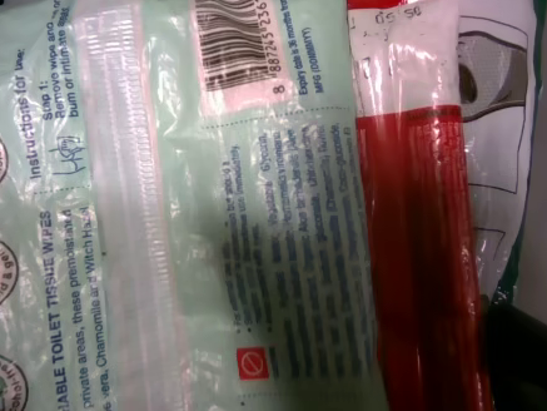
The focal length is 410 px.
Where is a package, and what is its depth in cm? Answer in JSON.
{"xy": [404, 4], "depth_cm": 8.1}
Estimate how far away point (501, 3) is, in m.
0.087
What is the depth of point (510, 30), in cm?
8.7
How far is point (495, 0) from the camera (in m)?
0.087
